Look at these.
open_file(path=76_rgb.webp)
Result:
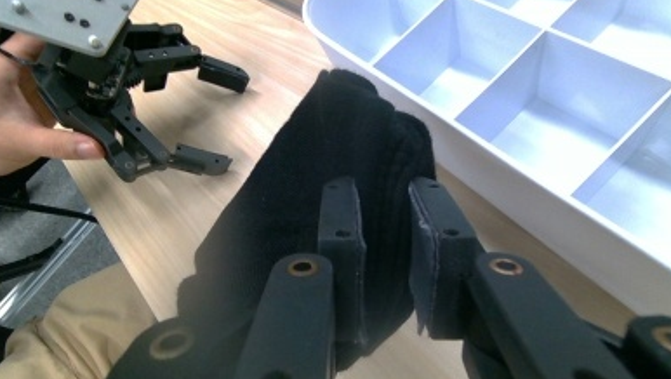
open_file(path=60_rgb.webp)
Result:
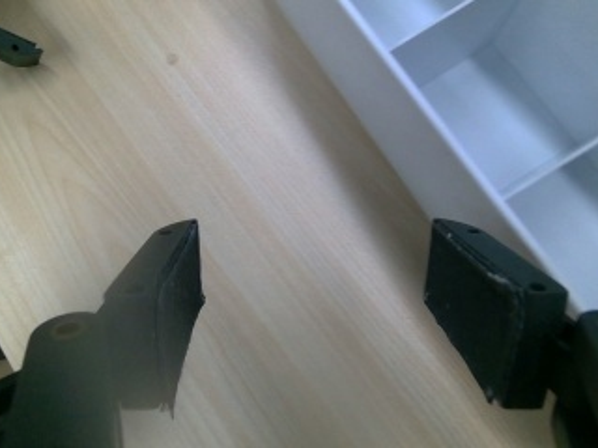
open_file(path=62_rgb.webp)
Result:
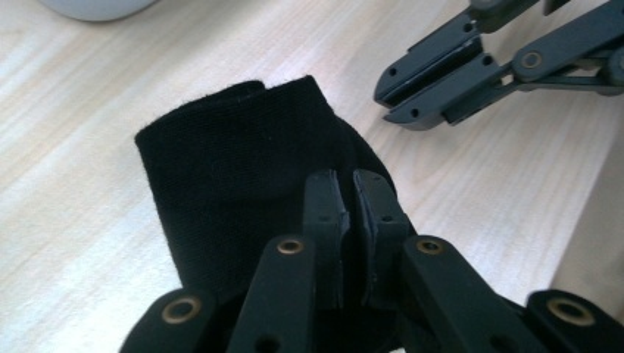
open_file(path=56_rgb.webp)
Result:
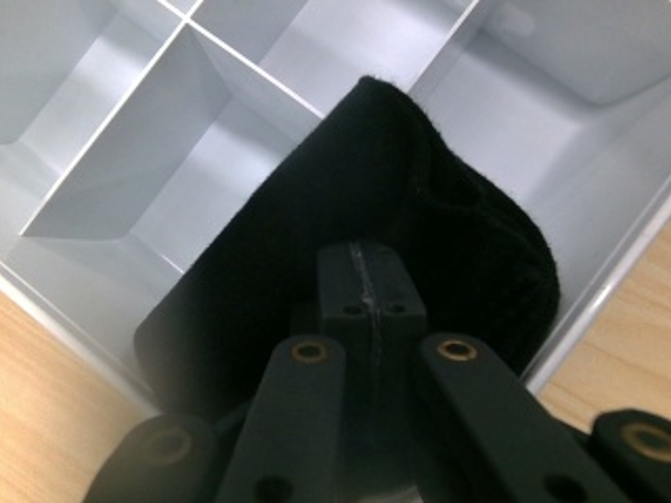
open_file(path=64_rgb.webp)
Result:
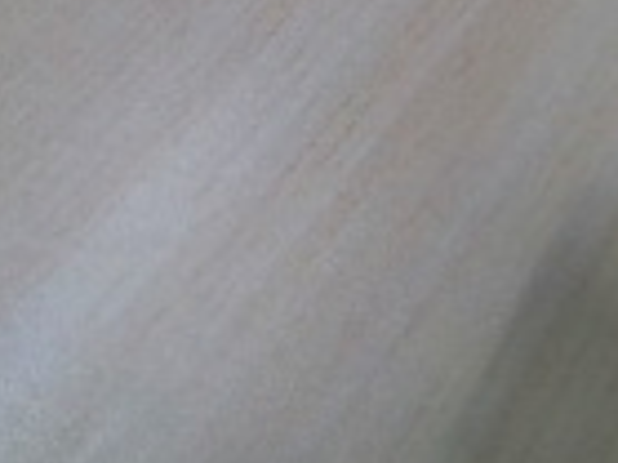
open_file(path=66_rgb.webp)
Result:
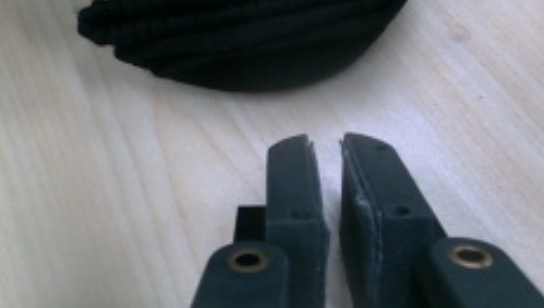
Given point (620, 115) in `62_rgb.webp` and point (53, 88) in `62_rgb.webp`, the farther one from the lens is point (620, 115) in `62_rgb.webp`.
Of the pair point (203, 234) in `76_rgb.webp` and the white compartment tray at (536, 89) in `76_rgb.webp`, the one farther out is point (203, 234) in `76_rgb.webp`.
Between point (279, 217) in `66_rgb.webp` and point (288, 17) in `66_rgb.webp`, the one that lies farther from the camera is point (288, 17) in `66_rgb.webp`.
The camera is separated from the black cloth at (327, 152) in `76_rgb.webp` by 10.8 centimetres.
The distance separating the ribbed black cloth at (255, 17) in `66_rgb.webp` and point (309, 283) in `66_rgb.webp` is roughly 7.9 centimetres.
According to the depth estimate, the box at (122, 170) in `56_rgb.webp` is 14.5 centimetres from the camera.
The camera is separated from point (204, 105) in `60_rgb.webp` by 19.9 centimetres.
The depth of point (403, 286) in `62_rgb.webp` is 7.2 centimetres.
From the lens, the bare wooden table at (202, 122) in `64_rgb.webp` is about 10.8 centimetres away.
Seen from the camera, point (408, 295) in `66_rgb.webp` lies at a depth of 7.0 centimetres.
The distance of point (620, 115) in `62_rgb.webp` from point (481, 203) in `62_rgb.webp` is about 9.8 centimetres.
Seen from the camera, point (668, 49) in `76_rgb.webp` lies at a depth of 21.3 centimetres.
